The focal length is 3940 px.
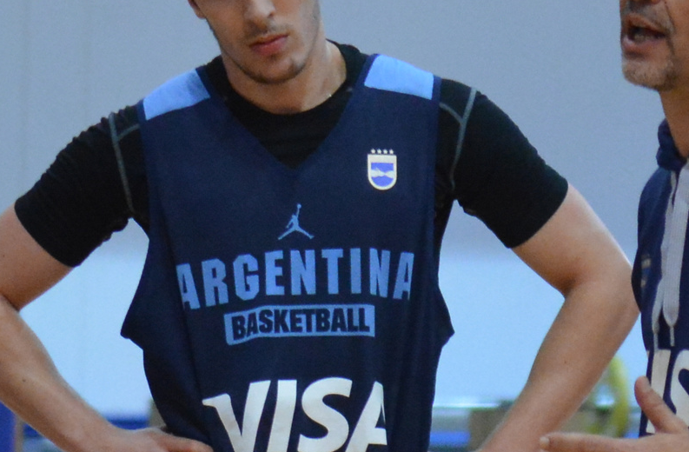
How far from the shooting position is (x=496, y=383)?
28.6 metres

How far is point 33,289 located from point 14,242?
14 cm

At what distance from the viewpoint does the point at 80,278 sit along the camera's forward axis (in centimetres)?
2719

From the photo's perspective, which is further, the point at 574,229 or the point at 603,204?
the point at 603,204

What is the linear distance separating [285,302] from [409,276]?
0.22m

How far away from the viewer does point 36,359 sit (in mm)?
6429

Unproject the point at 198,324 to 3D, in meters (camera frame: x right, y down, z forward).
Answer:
(-0.22, 0.15, 5.92)

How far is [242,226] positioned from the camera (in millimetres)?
5988

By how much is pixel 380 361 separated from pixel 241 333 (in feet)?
0.70

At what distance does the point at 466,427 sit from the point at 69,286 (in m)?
3.00

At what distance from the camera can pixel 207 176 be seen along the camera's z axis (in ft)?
19.9

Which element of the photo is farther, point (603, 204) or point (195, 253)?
point (603, 204)

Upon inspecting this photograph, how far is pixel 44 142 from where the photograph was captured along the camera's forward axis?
2726 cm

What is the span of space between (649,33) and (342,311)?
0.95 metres

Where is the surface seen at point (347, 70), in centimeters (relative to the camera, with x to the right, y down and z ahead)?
(1, -25, 629)

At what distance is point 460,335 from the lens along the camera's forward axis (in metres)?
28.4

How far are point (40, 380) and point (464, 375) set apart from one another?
2214 cm

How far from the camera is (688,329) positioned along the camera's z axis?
5068 mm

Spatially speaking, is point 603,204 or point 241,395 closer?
point 241,395

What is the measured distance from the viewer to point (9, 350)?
21.0 feet

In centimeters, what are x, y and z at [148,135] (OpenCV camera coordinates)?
(-31, -14, 617)
